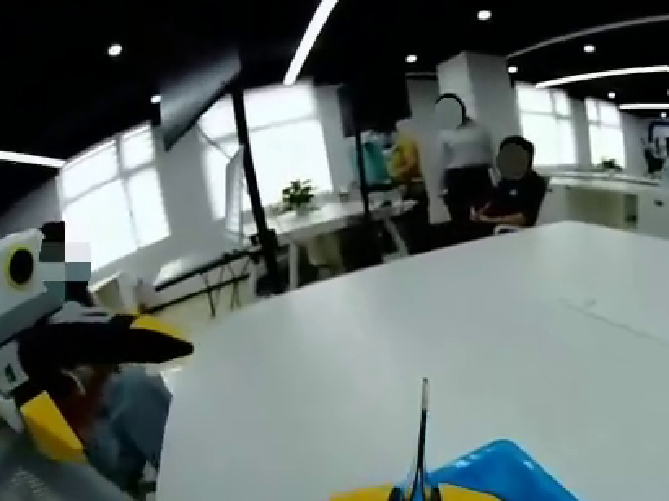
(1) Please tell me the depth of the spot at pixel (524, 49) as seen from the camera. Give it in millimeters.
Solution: It's about 3275 mm away.
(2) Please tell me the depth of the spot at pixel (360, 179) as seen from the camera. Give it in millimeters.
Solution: It's about 1871 mm away.
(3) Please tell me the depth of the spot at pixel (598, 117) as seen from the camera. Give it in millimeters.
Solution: It's about 4710 mm away.
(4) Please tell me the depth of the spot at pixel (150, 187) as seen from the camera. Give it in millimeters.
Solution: It's about 3923 mm away.
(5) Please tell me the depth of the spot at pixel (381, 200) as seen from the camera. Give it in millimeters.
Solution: It's about 2341 mm away.
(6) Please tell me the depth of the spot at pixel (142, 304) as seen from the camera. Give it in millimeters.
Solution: It's about 4047 mm away.
